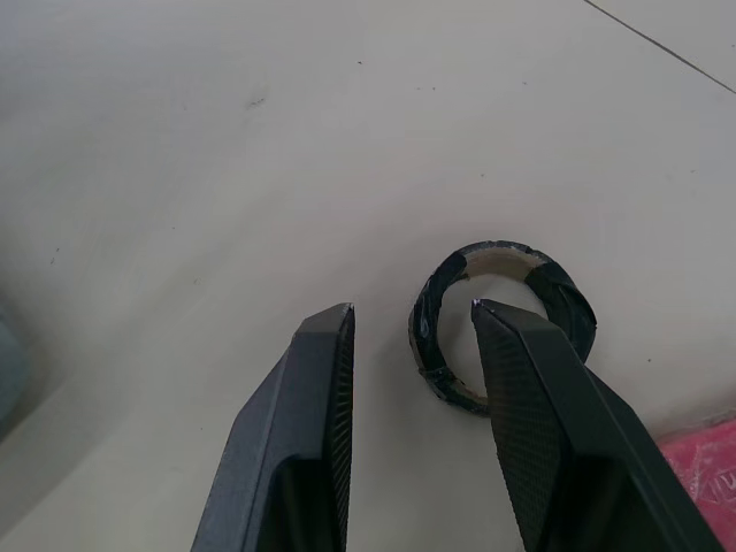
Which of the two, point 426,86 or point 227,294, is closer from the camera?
point 227,294

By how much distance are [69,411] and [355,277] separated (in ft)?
0.262

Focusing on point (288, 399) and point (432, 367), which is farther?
point (432, 367)

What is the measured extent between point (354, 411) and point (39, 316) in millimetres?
90

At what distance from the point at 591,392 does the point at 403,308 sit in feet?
0.202

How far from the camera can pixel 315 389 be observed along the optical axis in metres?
0.065

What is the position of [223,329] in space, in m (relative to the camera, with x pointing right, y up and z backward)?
(-0.039, -0.014, -0.120)

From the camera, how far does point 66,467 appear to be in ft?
0.352

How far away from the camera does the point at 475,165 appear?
138 mm

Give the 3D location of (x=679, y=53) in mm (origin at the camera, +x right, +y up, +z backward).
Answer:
(110, 78, -157)

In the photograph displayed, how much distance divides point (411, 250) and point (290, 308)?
0.121ft

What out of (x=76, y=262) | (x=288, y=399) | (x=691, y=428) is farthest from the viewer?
(x=76, y=262)

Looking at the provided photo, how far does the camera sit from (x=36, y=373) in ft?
0.377

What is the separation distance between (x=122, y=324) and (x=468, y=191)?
10.4 centimetres

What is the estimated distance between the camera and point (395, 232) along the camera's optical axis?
0.129 m

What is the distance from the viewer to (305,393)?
0.064m

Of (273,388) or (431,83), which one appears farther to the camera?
(431,83)

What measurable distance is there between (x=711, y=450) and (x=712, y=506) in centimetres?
1.1

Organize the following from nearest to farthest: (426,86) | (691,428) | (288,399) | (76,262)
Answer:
(288,399), (691,428), (76,262), (426,86)

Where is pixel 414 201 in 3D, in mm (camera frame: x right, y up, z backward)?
(13, 22, -133)

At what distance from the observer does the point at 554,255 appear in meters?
0.123

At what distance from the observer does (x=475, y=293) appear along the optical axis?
0.120 metres

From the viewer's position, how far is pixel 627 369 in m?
0.111
